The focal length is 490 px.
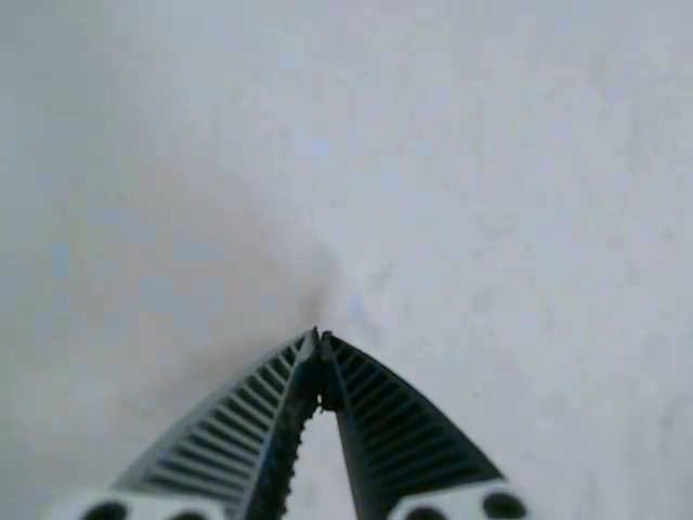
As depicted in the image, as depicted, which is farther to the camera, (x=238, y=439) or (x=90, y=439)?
(x=90, y=439)

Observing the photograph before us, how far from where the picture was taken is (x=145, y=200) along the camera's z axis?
13.8cm

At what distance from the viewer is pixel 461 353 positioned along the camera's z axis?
14.0 cm

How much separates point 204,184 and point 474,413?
101 mm

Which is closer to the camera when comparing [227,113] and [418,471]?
[418,471]

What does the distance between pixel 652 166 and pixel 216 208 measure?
4.89 inches

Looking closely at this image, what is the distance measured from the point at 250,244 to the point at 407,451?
0.074 meters

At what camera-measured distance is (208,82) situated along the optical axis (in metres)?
0.137

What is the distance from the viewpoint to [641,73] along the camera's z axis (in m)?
0.139

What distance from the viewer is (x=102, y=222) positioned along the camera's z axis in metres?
0.138

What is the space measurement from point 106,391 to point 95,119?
0.076 metres

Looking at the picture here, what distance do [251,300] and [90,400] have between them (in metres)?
0.054

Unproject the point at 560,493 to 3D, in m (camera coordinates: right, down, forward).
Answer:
(0.062, 0.067, 0.141)

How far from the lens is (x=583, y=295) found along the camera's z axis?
0.140 m

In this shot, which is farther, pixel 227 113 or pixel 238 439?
pixel 227 113

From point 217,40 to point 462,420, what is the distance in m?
0.128

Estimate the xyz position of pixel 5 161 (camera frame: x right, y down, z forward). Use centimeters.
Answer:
(-9.5, -2.7, 13.7)

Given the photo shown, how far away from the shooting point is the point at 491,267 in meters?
0.139

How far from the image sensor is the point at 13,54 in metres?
0.136

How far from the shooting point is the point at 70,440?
0.139 meters

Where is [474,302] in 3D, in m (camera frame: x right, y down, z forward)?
(0.037, 0.012, 0.140)
